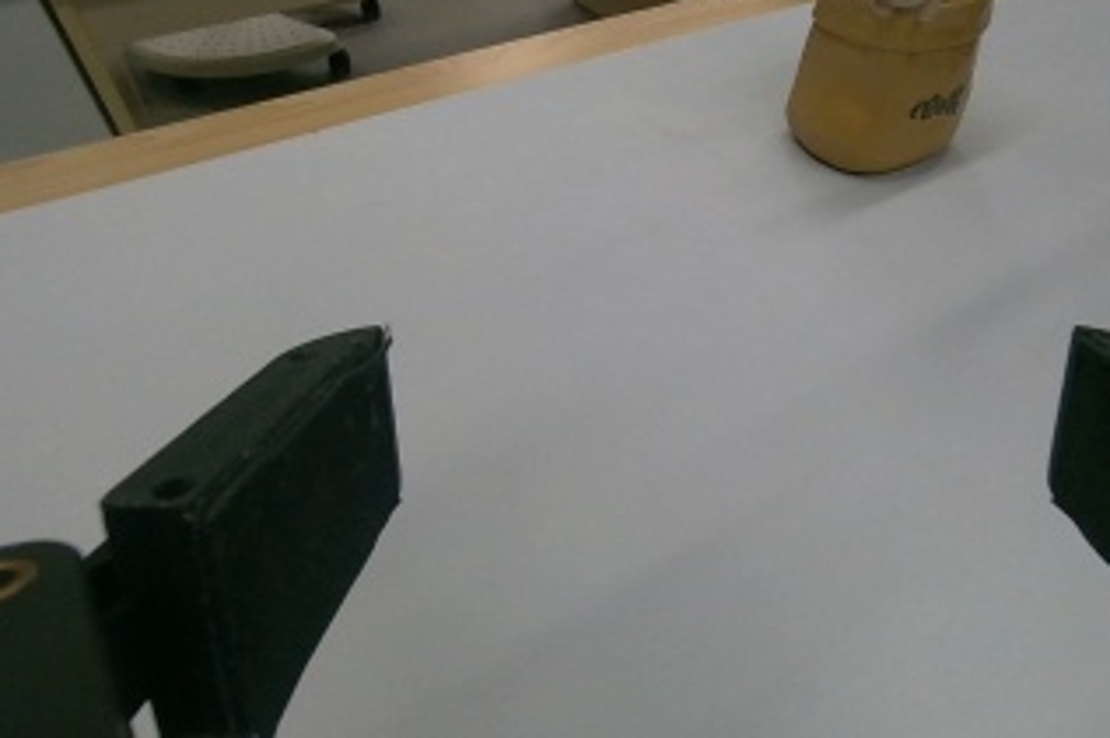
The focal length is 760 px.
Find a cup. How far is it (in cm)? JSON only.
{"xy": [891, 78], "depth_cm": 32.1}
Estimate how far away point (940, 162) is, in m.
0.364
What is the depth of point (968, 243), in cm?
31.6
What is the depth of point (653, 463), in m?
0.232
